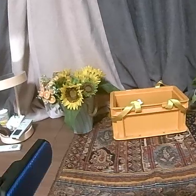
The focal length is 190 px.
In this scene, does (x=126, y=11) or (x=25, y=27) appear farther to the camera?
(x=25, y=27)

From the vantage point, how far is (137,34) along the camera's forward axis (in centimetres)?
78.1

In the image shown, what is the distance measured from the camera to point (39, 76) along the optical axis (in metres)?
0.883

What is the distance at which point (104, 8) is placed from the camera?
0.778m

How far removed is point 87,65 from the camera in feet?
2.826

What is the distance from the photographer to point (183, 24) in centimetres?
73.0

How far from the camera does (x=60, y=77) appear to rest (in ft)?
2.349

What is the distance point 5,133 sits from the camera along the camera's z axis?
782 mm

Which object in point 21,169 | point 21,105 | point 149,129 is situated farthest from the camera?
point 21,105

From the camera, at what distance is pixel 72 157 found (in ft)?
2.138

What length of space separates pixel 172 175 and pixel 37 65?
28.90 inches

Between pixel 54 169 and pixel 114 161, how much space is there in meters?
0.202

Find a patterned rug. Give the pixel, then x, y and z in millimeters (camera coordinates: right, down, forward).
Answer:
(148, 182), at (132, 238, 480)

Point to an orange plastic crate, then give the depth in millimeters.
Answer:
(149, 112), 664 millimeters

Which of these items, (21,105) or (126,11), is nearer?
(126,11)

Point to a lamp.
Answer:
[8, 83]

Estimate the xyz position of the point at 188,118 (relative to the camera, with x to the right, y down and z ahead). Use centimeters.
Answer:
(39.9, 9.7, 77.6)

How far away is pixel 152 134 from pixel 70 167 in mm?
332

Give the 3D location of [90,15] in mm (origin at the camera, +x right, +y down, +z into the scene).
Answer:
(-43, -364, 791)

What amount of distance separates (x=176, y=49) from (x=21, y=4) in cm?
75.1

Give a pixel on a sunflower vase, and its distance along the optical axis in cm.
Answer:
(78, 105), 67.2 cm
